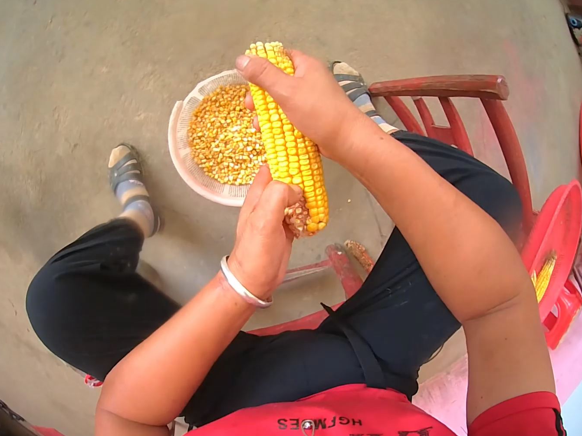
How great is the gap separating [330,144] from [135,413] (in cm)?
30.8

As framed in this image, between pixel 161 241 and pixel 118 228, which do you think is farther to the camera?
pixel 161 241

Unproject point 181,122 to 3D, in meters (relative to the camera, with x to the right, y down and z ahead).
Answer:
(-0.222, -0.205, 0.496)

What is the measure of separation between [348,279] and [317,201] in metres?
0.398

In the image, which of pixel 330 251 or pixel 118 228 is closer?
pixel 118 228

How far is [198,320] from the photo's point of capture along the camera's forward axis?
0.208 meters

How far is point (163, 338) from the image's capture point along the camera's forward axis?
208 mm

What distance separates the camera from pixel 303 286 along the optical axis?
788mm

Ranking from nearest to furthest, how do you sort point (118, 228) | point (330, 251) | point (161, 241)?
point (118, 228), point (161, 241), point (330, 251)

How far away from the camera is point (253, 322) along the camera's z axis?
0.805m

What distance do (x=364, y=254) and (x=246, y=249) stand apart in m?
0.624

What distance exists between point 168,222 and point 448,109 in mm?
688

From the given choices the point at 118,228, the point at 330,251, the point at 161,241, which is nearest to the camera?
the point at 118,228

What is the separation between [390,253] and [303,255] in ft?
1.288

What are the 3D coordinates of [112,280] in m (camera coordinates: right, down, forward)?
(-0.203, 0.070, 0.249)

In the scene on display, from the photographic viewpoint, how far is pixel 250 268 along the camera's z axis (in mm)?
208

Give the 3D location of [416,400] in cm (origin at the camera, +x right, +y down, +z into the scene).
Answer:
(75.1, 99.2, 111.2)

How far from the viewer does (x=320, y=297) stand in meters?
0.828

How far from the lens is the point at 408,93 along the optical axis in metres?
0.458

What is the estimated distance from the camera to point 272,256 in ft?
0.686

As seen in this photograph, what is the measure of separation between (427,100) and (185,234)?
66.0cm

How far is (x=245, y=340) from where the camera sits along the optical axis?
40.5 cm
